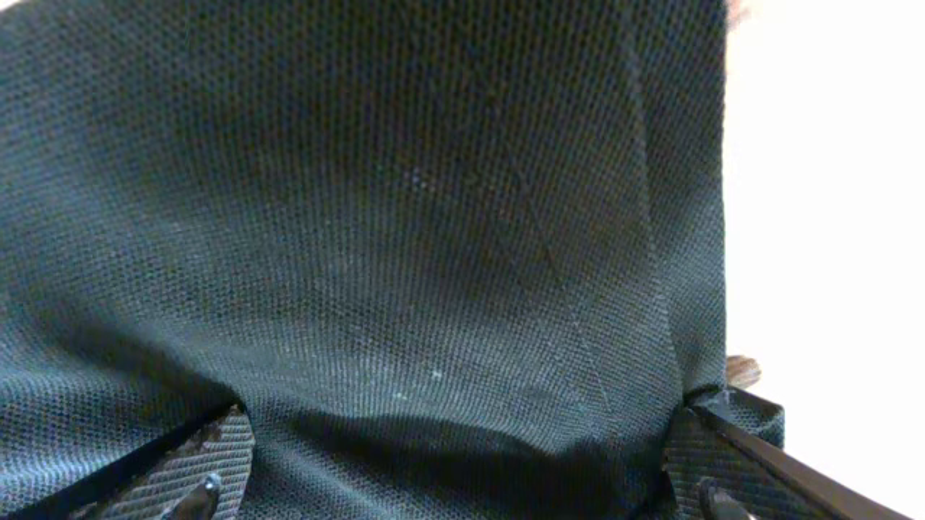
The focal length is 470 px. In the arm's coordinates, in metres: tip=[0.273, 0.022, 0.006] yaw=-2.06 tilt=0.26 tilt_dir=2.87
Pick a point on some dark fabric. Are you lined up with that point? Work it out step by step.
Dark fabric: pixel (362, 207)
Where the gripper would land: (456, 416)
Gap right in the picture ≈ -0.014 m
Gap up in the picture ≈ 0.047 m
Picture right, in the arm's axes = (cos(yaw), sin(yaw)) = (cos(-2.06), sin(-2.06)) = (-0.470, -0.883)
Picture up, in the arm's axes = (-sin(yaw), cos(yaw)) = (0.883, -0.470)
Move = gap right * picture right + gap up * picture up = -0.014 * (-0.470, -0.883) + 0.047 * (0.883, -0.470) = (0.048, -0.010) m
Target = tip + move = (0.273, 0.022) + (0.048, -0.010) = (0.321, 0.012) m
Length of the move = sqrt(0.048^2 + (-0.010)^2) = 0.049 m
Lined up (within 0.02 m)? 0.049 >= 0.02, so no
